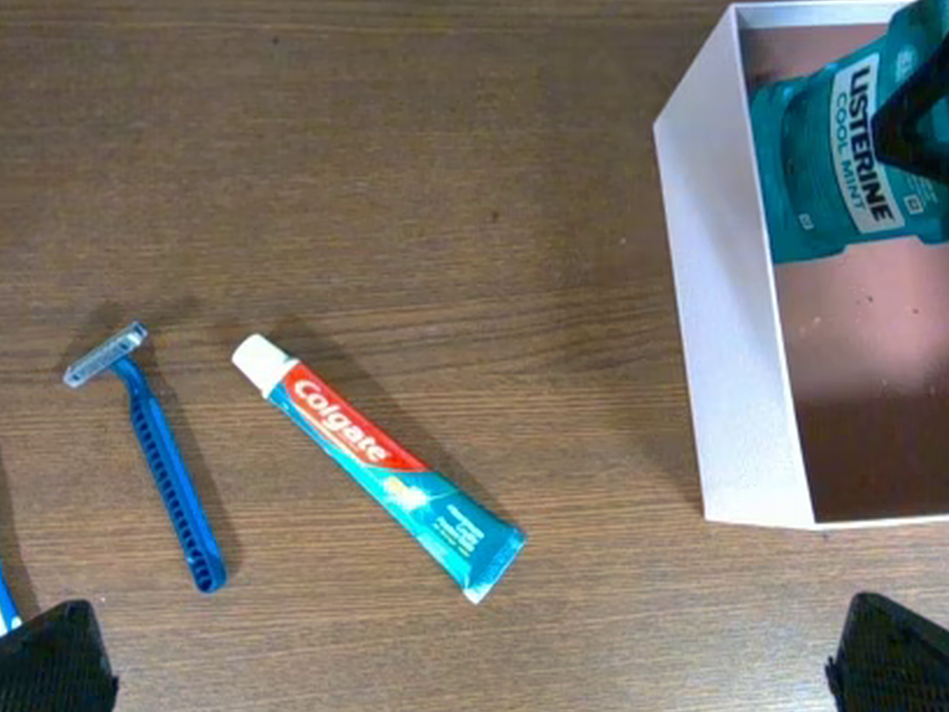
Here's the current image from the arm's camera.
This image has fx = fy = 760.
Want the blue bottle @ x=845, y=198 closer to the image centre? Push it from which side, right or left?
A) right B) left
A
Suppose the blue bottle @ x=845, y=198 and the toothpaste tube trade spots. Would the blue bottle @ x=845, y=198 then be the one farther left in the image?
A) no B) yes
B
